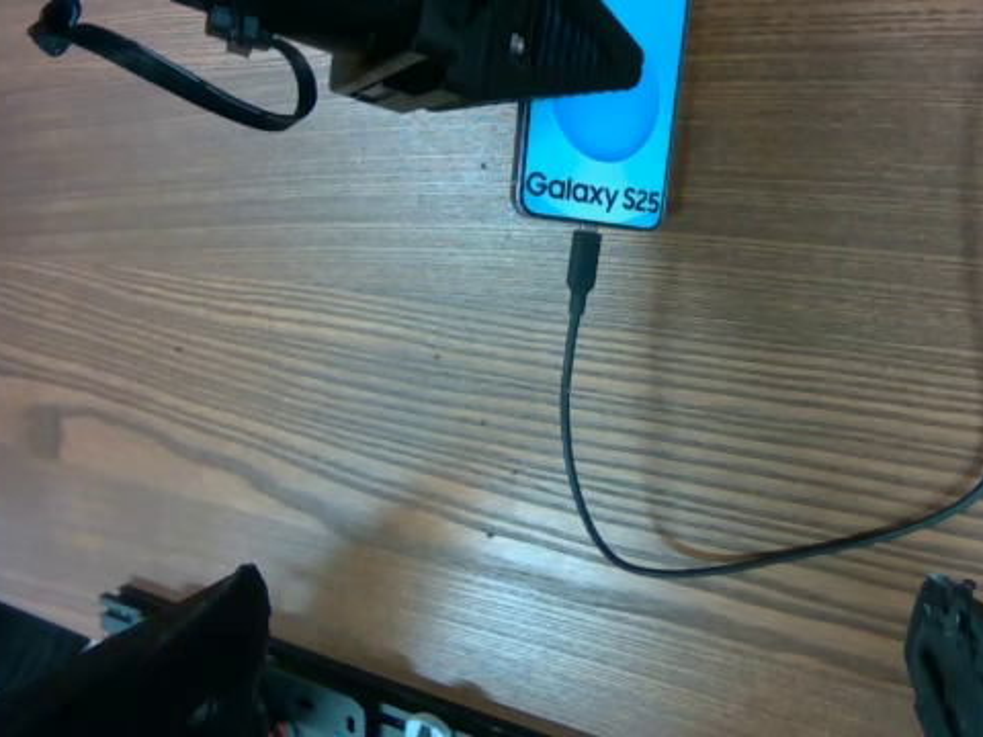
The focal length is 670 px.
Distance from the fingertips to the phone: 0.207 m.
